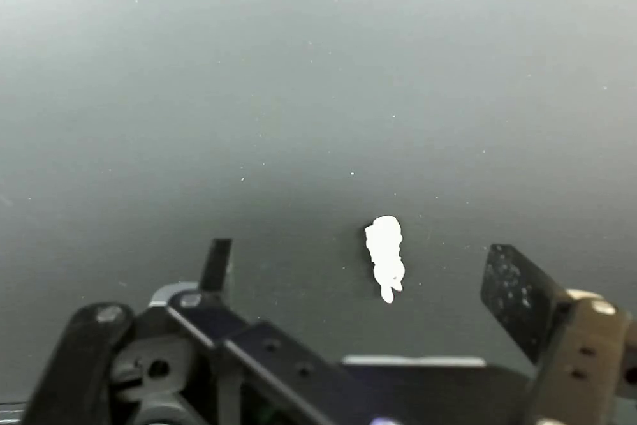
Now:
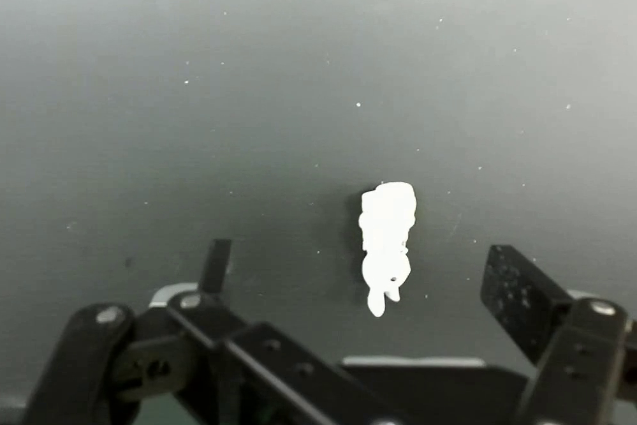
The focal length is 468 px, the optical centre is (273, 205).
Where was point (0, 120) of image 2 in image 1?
[130, 222]
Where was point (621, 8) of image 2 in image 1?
[502, 88]
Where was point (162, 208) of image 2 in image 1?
[239, 258]
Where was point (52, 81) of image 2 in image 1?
[160, 193]
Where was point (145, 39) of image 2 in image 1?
[214, 158]
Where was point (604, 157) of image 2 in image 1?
[515, 175]
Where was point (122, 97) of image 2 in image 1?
[205, 195]
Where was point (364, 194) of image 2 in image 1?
[367, 227]
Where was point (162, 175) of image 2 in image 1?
[237, 237]
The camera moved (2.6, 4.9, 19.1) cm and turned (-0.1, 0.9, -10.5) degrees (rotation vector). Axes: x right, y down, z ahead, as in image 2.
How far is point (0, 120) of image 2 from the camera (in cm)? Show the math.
Match in image 1: (130, 222)
Lens distortion: small
Without the rotation = (130, 222) rotated by (0.1, -0.9, 10.5) degrees = (121, 194)
Disparity in x = 121 − 0 = 121 px
Pixels from centre = 121 − 273 = -152 px
Depth = (focal length × move right − pixels from centre × move ahead) ÷ disparity = (468 × 2.6 − (-152) × 19.1) ÷ 121 = (1216.8 − (-2903.2)) ÷ 121 = 4120 ÷ 121 = 34.0 cm
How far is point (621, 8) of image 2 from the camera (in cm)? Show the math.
Match in image 1: (502, 88)
Lens distortion: small
Without the rotation = (502, 88) rotated by (0.1, -0.9, 10.5) degrees = (510, 131)
Disparity in y = 131 − 8 = 123 px
Pixels from centre = 131 − 205 = -74 px
Depth = (focal length × move down − pixels from centre × move ahead) ÷ disparity = (468 × 4.9 − (-74) × 19.1) ÷ 123 = (2293.2 − (-1413.4)) ÷ 123 = 3706.6 ÷ 123 = 30.1 cm
